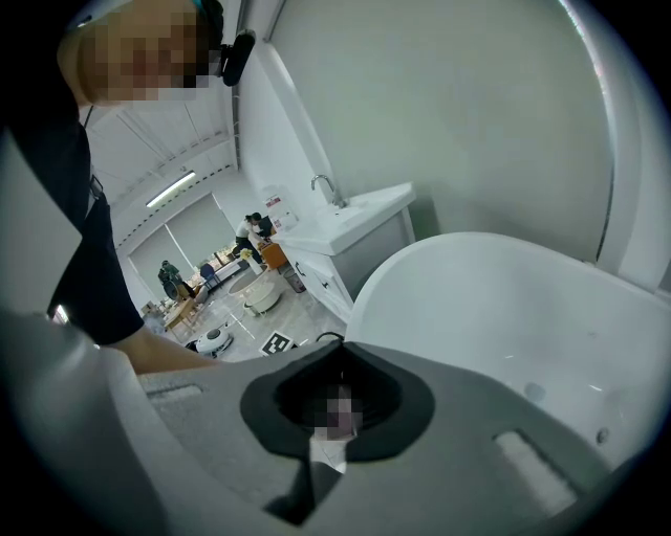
From the camera's point of view, which is nearer: the point at (371, 197) or the point at (197, 274)?
The point at (371, 197)

what depth is the point at (438, 174) at
I need it in m.
0.625 meters

Relative to the camera, is the point at (208, 253) farther off than the point at (387, 170)? Answer yes or no.
Yes

